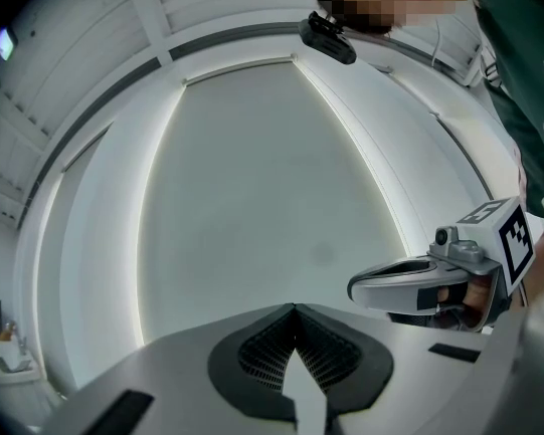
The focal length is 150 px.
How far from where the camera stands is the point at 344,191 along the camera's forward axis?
1.220 feet

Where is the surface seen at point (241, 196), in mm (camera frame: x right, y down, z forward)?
(-80, -56, 402)

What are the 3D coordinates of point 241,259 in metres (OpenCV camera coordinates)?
(-0.071, 0.097, 0.341)

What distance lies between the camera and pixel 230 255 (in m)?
0.348

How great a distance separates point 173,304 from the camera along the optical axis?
323 millimetres

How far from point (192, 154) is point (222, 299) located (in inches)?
18.66

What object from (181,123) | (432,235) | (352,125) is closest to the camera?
(432,235)

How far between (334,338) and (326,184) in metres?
0.377

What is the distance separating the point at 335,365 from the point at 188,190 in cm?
50.3

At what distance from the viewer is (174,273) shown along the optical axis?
0.351m

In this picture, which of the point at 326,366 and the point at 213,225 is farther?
the point at 213,225

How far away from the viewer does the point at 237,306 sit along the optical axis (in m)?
0.303

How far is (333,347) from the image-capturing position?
0.194 ft

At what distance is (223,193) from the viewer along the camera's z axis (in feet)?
1.359

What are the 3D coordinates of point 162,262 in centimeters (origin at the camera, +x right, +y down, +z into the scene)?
(-30.5, 11.7, 36.8)

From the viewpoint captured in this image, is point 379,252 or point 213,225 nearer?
point 379,252

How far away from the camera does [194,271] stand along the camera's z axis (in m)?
0.346

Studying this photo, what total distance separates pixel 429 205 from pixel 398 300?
0.961 ft

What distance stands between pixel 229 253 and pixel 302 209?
204 mm

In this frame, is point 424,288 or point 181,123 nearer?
point 424,288

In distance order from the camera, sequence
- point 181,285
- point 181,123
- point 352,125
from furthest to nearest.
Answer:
point 181,123, point 352,125, point 181,285

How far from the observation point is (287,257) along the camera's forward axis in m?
0.329

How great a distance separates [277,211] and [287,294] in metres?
0.197
